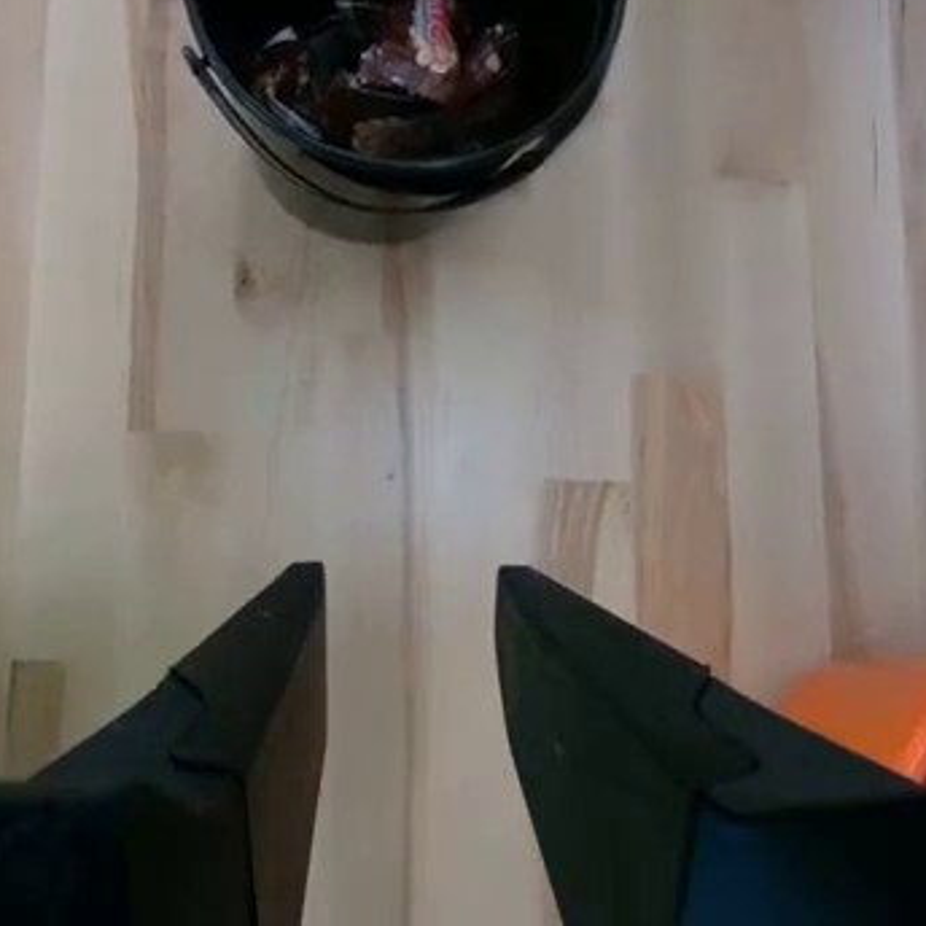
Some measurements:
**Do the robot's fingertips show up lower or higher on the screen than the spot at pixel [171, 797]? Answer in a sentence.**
The robot's fingertips are higher in the frame.

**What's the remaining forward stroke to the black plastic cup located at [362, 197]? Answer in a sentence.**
The approach depth from the fingertips to the black plastic cup located at [362, 197] is about 8.1in.

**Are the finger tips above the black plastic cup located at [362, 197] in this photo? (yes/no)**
No.

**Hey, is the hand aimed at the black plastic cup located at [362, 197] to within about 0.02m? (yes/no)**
no

